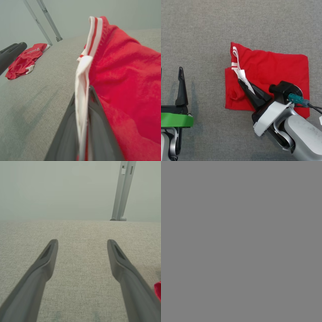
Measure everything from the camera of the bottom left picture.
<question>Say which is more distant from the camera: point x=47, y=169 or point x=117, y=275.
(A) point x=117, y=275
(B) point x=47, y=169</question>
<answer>B</answer>
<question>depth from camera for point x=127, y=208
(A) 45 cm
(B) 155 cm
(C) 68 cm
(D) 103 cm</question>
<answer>C</answer>
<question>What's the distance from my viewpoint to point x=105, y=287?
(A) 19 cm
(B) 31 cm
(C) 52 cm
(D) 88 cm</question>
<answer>A</answer>
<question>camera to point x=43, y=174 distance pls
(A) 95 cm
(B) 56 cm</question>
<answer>B</answer>
